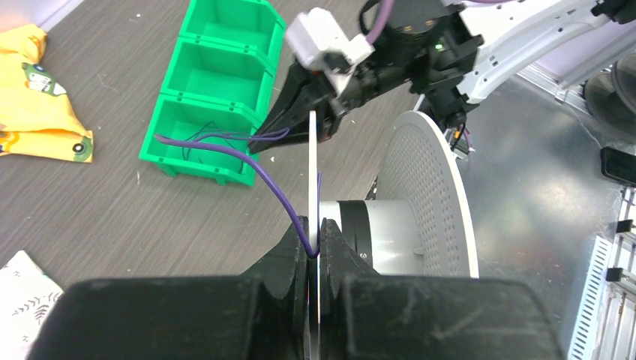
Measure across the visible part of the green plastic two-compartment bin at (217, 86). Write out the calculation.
Physical span ≈ 18.5 cm
Edge pixels: (165, 77), (270, 99)
Apparent span = sqrt((270 - 165)^2 + (99 - 77)^2) = 107 px
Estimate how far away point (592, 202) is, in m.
0.70
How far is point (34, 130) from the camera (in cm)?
54.8
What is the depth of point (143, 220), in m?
0.56
